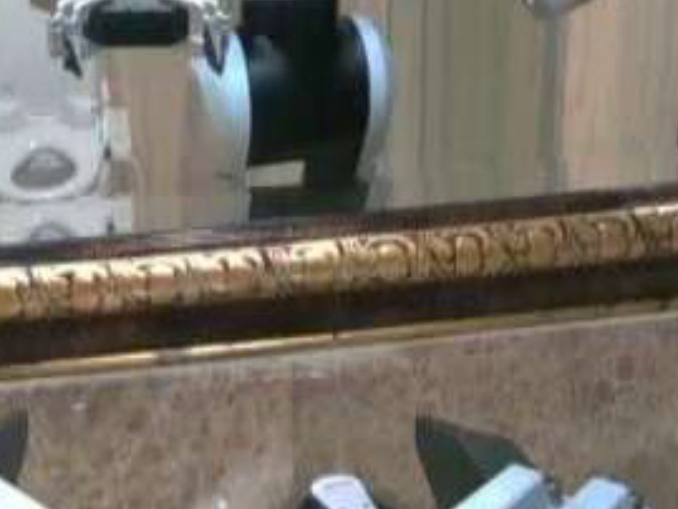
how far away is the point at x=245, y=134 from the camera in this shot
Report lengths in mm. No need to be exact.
512 mm
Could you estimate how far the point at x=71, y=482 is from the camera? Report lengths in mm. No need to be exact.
346 mm
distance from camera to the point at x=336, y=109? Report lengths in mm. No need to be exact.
550 mm
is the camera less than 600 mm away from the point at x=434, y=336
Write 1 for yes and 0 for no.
1
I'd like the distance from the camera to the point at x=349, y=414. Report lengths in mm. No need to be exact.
373 mm
